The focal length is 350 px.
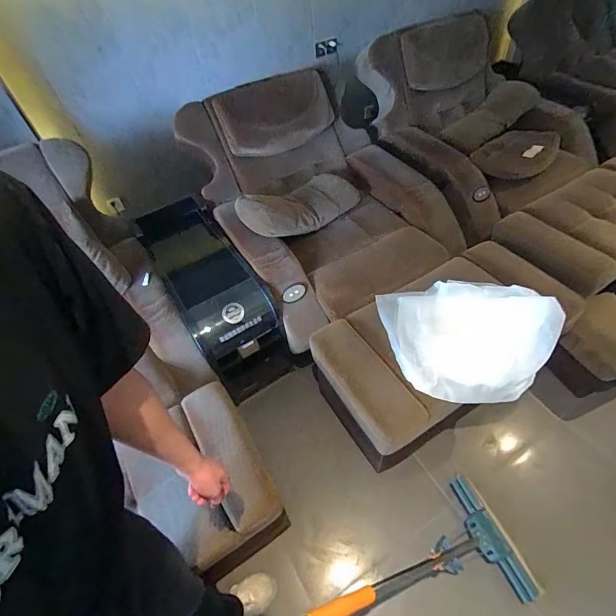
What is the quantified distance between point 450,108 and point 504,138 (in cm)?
34.8

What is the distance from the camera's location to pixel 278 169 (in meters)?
1.63

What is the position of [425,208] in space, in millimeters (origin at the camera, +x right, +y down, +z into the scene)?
(529, -447, 1575)

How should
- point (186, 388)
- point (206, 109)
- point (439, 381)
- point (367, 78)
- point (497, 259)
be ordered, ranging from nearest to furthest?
point (439, 381) < point (186, 388) < point (497, 259) < point (206, 109) < point (367, 78)

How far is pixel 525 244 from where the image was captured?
4.859 ft

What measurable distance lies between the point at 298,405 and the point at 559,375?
109.5cm

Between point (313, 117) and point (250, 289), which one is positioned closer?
point (250, 289)

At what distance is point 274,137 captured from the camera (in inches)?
64.12

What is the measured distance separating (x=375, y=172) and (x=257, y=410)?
1.26 m

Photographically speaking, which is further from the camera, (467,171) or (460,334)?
(467,171)

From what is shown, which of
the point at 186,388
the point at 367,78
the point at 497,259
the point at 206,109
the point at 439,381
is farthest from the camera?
the point at 367,78

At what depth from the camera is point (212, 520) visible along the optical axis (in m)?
0.93

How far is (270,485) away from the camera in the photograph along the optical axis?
101.3cm

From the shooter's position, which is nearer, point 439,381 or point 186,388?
point 439,381

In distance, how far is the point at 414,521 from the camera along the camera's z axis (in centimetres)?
125.0

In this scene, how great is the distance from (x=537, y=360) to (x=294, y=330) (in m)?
0.82

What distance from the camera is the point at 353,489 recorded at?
1369mm

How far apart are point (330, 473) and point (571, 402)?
101.8cm

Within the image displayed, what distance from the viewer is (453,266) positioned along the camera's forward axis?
4.790ft

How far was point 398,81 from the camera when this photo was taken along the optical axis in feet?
6.00

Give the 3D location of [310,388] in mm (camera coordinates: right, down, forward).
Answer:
(10, 371, 1612)

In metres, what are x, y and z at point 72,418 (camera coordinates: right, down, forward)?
(-0.200, 0.094, 0.298)

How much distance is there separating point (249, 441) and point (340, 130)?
149.5cm
